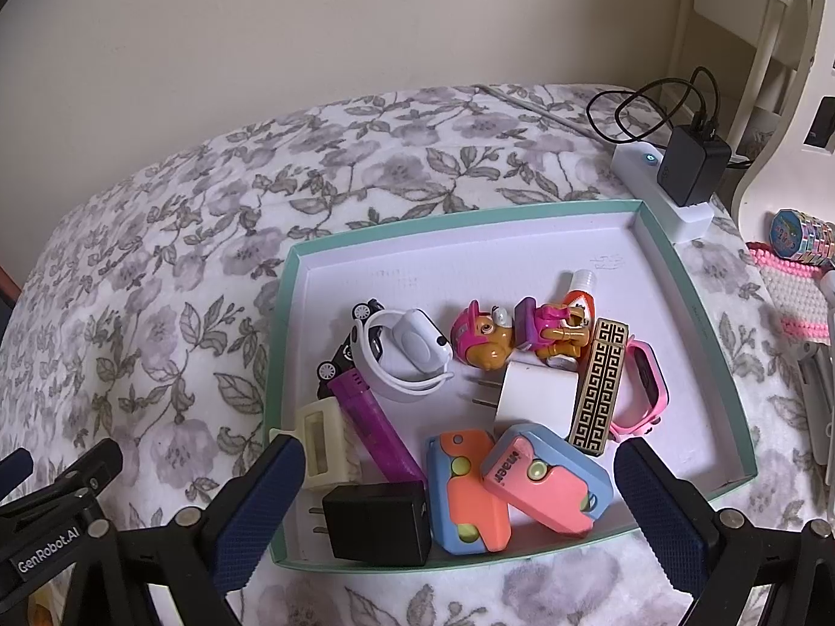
1. Which side of the black plug adapter, left or right in the camera view, faces away from the purple bar?
Right.
2. If the black plug adapter is to end up where the purple bar is now, must it go right or left in the camera view?
Left.
3. If only the right half of the picture were blacked out, would the pink watch at pixel <639, 351> be mostly blacked out too?
Yes.
4. If a laser pointer held at the pink watch at pixel <639, 351> put its dot on the white watch at pixel <414, 332>, in which direction across the image was it shining, right or left?
Left.
